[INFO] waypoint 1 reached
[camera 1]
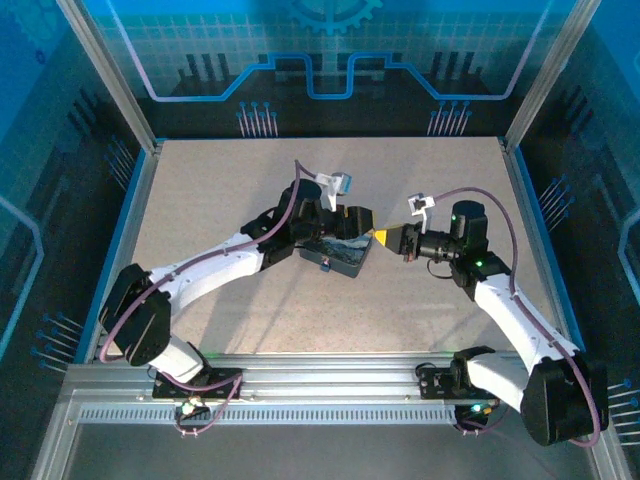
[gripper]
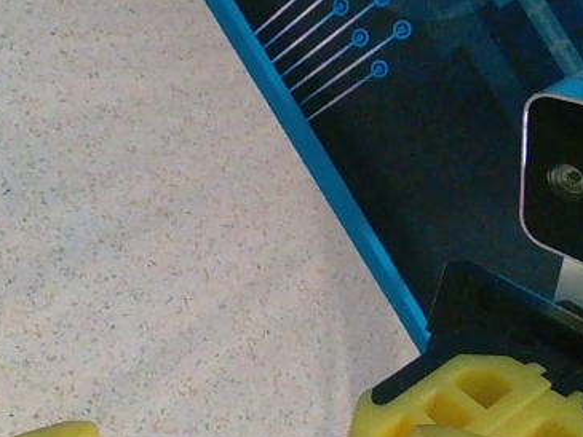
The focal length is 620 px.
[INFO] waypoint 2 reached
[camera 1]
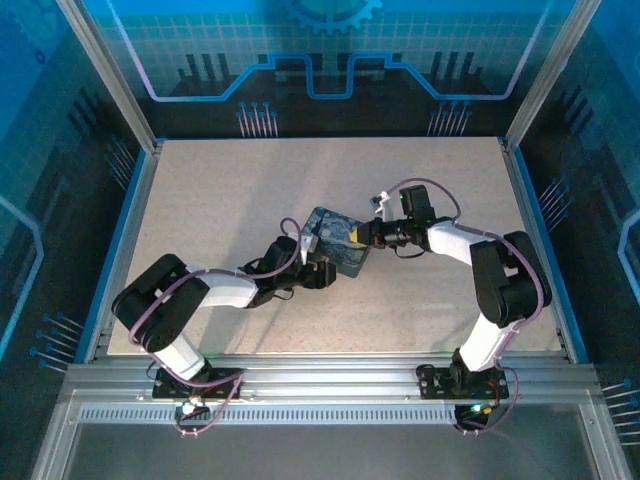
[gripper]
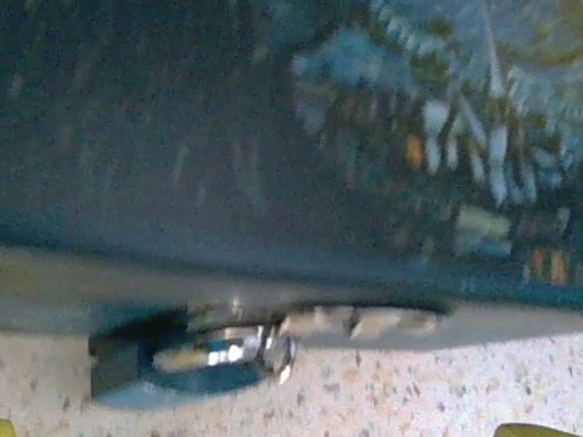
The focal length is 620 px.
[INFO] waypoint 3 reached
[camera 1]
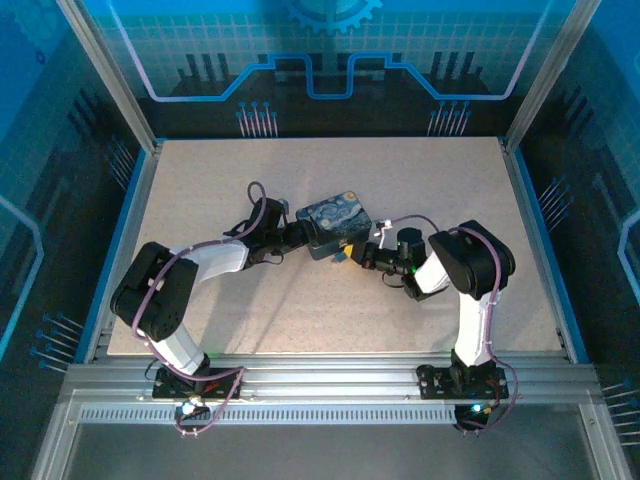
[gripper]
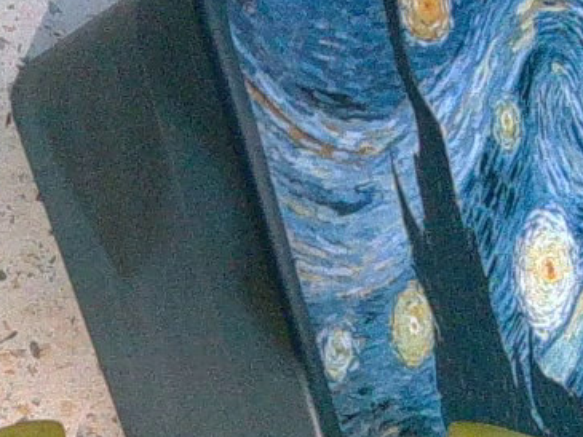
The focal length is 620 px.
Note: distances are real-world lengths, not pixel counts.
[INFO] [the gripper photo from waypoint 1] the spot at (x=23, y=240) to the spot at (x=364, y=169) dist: 39.5 centimeters.
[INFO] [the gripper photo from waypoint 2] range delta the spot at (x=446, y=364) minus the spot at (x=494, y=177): 9.4 centimeters.
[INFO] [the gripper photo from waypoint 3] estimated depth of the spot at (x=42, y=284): 12.8 centimeters.
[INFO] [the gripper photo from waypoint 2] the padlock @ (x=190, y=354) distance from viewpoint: 8.6 centimeters.
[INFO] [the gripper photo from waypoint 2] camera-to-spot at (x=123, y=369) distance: 9.8 centimeters.
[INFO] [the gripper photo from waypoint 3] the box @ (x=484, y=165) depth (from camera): 10.3 centimeters.
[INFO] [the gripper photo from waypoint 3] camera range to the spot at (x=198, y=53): 7.3 centimeters.
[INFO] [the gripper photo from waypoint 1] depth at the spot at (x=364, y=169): 66.3 centimeters.
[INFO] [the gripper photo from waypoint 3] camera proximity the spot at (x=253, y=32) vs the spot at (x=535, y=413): The spot at (x=253, y=32).
